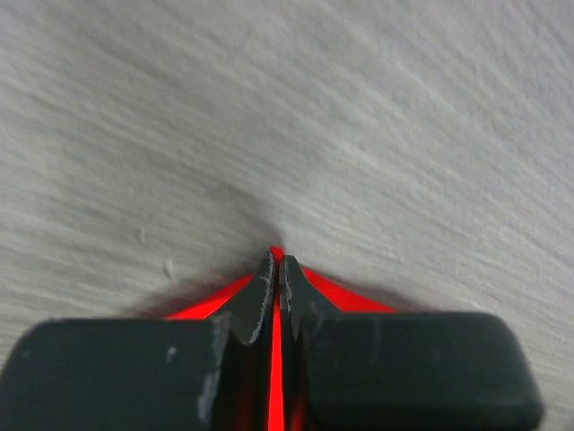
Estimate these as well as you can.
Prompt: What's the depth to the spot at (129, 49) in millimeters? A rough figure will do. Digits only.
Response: 110

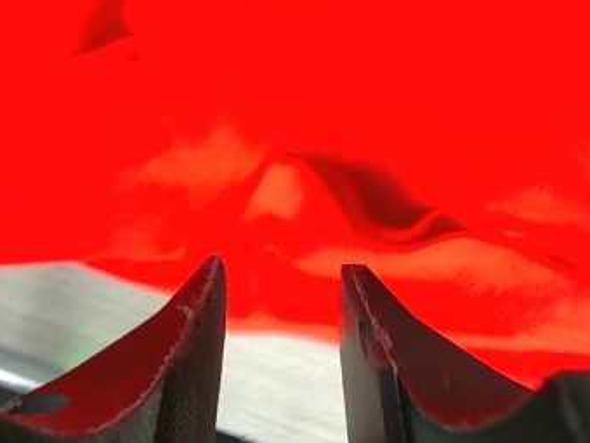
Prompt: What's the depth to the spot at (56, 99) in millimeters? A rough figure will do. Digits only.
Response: 173

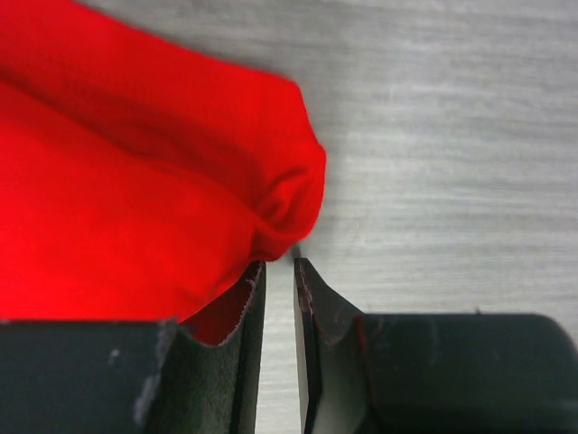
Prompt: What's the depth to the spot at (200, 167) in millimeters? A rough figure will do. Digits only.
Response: 118

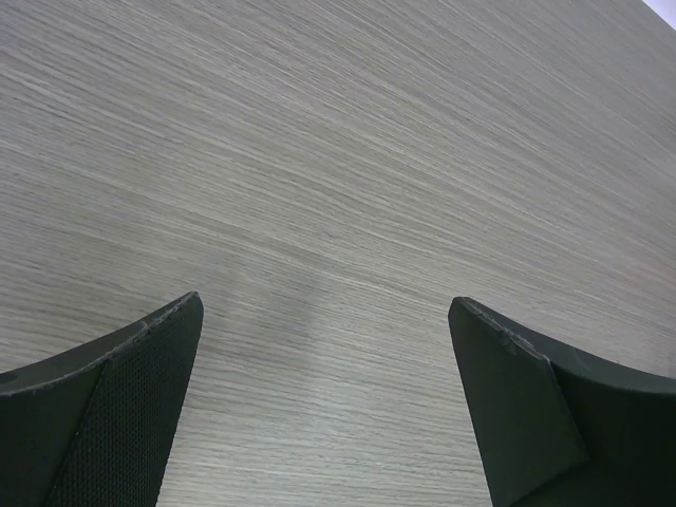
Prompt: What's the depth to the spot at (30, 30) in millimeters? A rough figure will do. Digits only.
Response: 213

